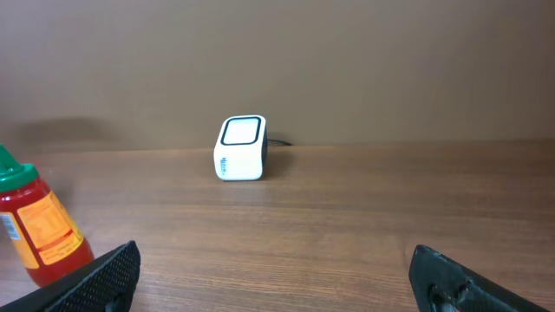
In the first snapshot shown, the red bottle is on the left.
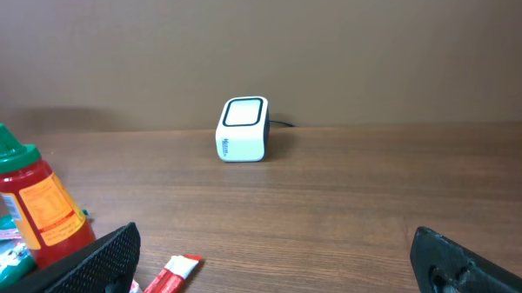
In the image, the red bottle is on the left.
